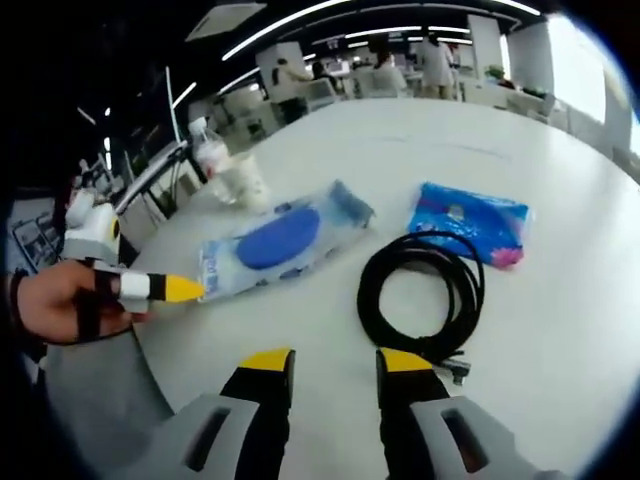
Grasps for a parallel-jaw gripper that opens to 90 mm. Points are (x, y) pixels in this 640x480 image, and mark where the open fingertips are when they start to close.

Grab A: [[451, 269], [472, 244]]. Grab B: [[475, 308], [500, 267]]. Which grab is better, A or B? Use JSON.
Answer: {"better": "A", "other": "slips"}

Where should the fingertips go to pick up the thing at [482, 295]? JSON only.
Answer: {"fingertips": [[431, 257], [480, 244]]}

